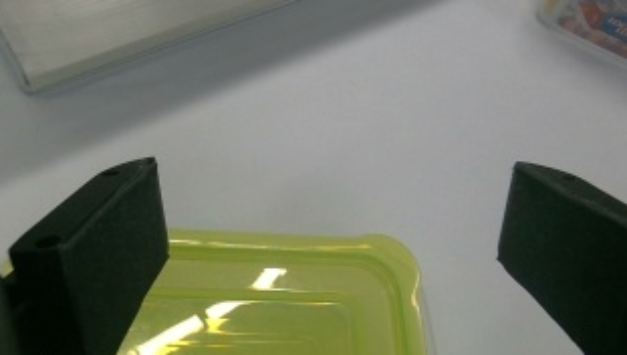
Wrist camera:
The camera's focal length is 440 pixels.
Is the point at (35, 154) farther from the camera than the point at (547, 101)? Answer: no
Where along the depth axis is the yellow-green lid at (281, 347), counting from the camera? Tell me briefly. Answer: I'd say 7.7 inches.
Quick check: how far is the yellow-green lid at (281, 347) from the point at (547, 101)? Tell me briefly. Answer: About 9.8 inches.
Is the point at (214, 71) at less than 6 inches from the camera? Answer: no
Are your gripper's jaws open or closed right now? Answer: Open, spread wide apart
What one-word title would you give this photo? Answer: Containers
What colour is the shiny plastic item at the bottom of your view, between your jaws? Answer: Green
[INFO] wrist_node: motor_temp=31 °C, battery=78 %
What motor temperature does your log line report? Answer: 31 °C
